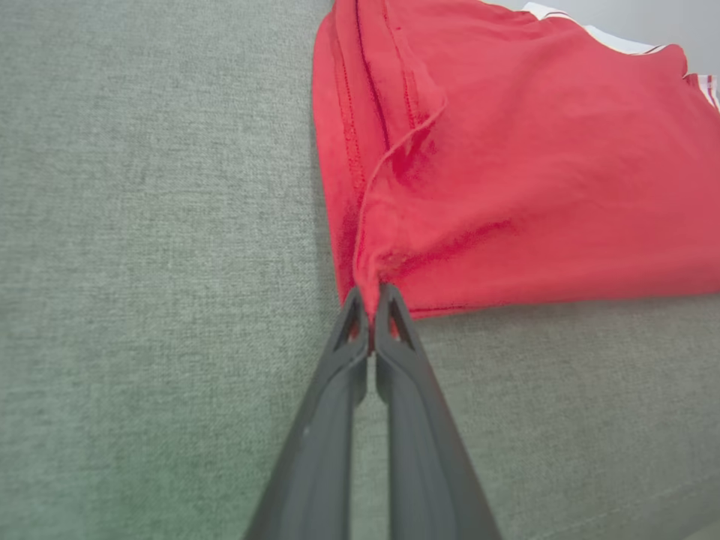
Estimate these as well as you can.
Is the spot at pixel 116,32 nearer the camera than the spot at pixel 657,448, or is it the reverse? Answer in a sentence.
In this photo, of the spot at pixel 116,32 and the spot at pixel 657,448, the one closer to the camera is the spot at pixel 657,448.

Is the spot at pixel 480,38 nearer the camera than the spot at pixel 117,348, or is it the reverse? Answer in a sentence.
In this photo, of the spot at pixel 480,38 and the spot at pixel 117,348, the one closer to the camera is the spot at pixel 117,348.

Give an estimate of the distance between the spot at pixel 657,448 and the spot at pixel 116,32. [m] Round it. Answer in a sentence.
The real-world distance between the spot at pixel 657,448 and the spot at pixel 116,32 is approximately 0.30 m.

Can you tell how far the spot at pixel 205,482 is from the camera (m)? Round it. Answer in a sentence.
The scene depth at the spot at pixel 205,482 is 0.10 m.

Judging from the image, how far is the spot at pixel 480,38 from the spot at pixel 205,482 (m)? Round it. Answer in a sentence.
The direct distance between the spot at pixel 480,38 and the spot at pixel 205,482 works out to 0.32 m.

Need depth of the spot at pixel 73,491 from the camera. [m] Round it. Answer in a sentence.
The spot at pixel 73,491 sits 0.09 m from the camera.

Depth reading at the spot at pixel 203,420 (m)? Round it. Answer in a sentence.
The distance from the camera to the spot at pixel 203,420 is 0.10 m.

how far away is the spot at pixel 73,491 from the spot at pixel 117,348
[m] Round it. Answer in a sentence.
distance from the spot at pixel 117,348 to the spot at pixel 73,491 is roughly 0.04 m

